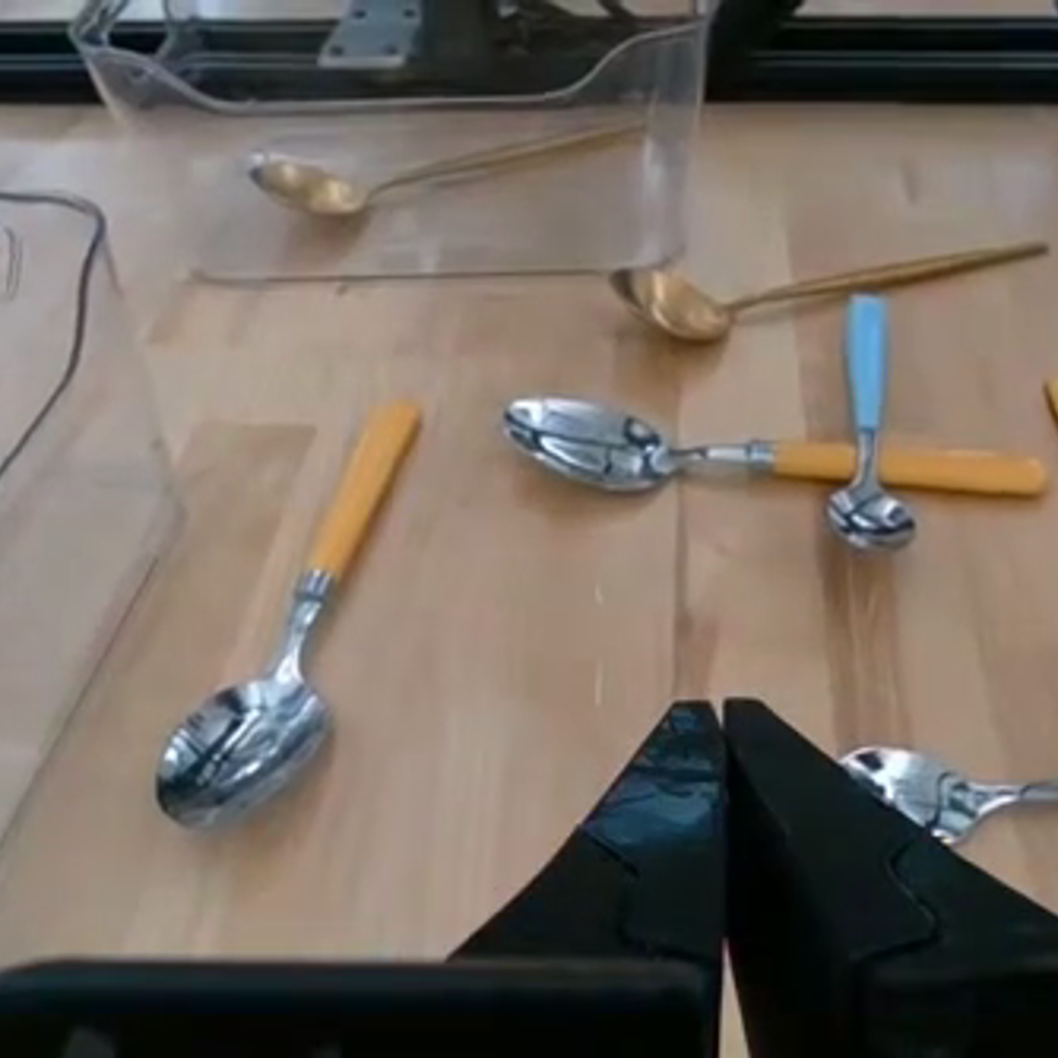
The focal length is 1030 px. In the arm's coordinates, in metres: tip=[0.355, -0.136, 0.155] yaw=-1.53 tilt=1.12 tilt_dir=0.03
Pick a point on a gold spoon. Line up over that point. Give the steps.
Gold spoon: at (698, 318)
Where the gripper would land: below the image
Error right in the image: about 0.030 m
Error up in the image: about 0.309 m
Image right, in the arm's axes = (cos(yaw), sin(yaw)) = (cos(-1.53), sin(-1.53)) = (0.041, -0.999)
Image up, in the arm's axes = (-sin(yaw), cos(yaw)) = (0.999, 0.041)
Move = error right * image right + error up * image up = 0.030 * (0.041, -0.999) + 0.309 * (0.999, 0.041) = (0.310, -0.017) m
Target = tip + move = (0.355, -0.136) + (0.310, -0.017) = (0.665, -0.153) m
Length of the move = sqrt(0.310^2 + (-0.017)^2) = 0.310 m
Lined up before moving (within 0.02 m)? 0.310 >= 0.02, so no
